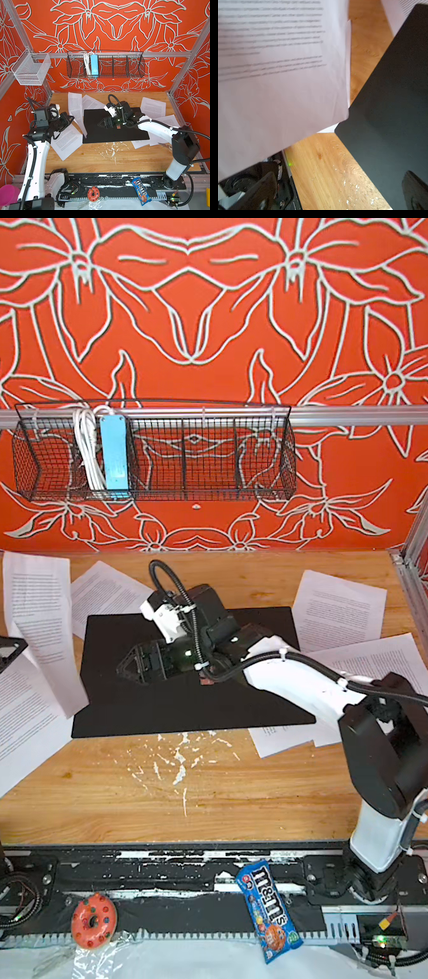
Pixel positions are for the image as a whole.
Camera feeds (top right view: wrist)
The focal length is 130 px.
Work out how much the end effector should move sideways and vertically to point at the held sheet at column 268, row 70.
Slide 3.0 in left and 2.0 in up.
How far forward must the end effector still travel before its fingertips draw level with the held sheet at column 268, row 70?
About 3.3 in.
